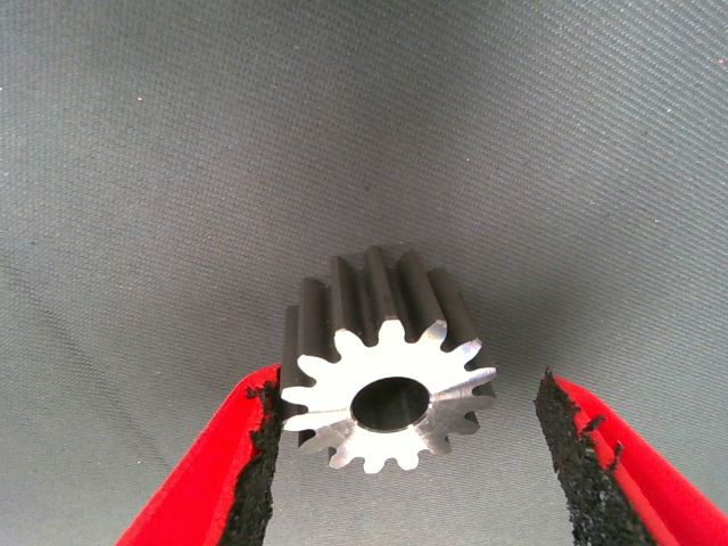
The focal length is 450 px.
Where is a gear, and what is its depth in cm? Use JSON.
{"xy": [382, 369], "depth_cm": 7.8}
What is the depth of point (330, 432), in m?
0.086
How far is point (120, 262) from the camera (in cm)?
9.0
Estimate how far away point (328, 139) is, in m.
0.082
